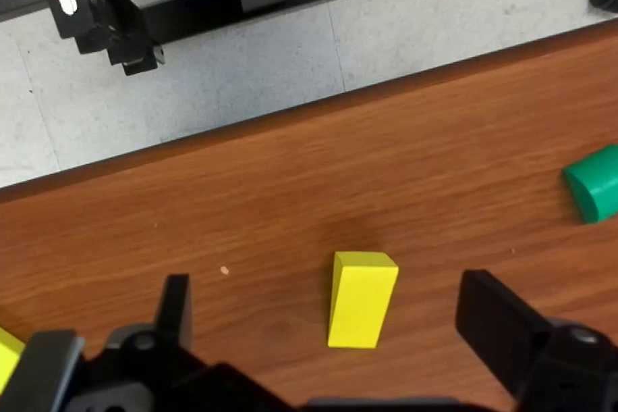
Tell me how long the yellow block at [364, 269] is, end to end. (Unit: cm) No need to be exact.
About 6 cm.
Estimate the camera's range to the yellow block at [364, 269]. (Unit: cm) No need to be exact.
About 26 cm.
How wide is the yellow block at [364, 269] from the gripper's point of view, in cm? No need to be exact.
About 3 cm.
